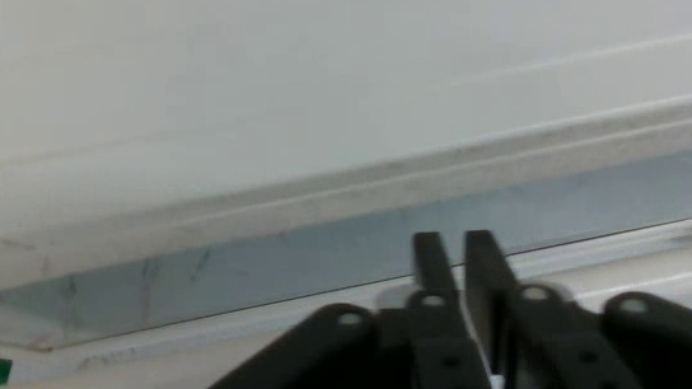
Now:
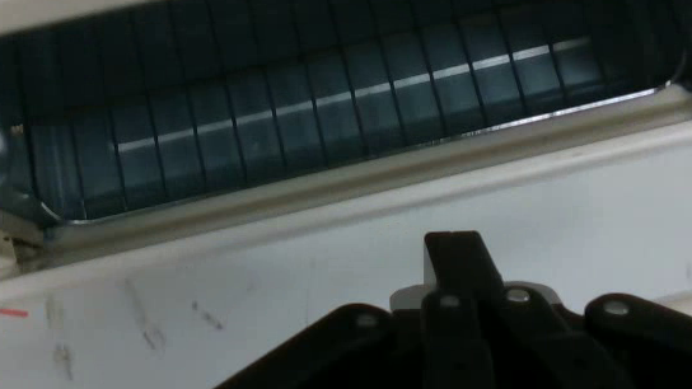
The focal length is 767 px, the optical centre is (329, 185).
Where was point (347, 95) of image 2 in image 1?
hidden
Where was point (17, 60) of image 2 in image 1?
hidden
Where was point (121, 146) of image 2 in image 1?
hidden
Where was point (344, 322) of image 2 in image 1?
on the gripper
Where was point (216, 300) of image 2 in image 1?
out of view
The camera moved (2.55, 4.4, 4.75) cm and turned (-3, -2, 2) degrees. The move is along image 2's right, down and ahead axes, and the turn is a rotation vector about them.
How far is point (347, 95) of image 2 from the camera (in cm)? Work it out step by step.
Same point in image 1: hidden, so can't triangulate
Estimated depth ≈ 50.0 cm
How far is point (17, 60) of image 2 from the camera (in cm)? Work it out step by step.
Same point in image 1: hidden, so can't triangulate
Estimated depth ≈ 47.2 cm
